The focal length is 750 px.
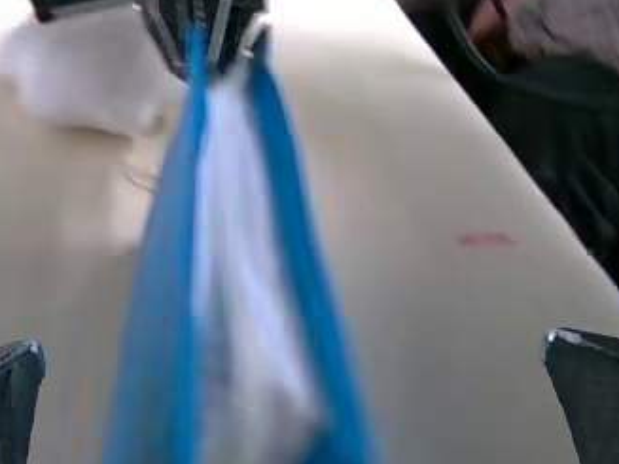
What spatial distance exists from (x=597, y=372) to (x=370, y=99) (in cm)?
32.4

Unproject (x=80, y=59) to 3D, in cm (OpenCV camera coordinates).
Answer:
(-9.3, -7.0, 29.9)

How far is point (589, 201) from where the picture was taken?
0.845 m

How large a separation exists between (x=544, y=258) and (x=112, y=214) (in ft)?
0.550

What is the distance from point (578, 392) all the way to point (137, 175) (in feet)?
0.760

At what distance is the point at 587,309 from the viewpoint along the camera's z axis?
0.278 meters

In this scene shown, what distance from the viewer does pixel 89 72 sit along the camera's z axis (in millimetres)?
301

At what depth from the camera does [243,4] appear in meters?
0.208

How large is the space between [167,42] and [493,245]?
15.7cm

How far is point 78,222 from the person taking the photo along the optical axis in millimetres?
270

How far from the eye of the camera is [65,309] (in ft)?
0.762

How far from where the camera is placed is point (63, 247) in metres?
0.257

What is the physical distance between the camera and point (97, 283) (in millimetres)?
245

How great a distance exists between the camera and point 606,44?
0.854 metres

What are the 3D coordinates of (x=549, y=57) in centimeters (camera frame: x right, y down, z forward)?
(26.8, -19.5, 88.8)

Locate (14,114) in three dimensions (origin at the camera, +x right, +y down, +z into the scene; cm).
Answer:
(-13.4, -5.3, 33.0)

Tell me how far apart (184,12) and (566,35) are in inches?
29.85

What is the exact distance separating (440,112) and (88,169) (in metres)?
0.188
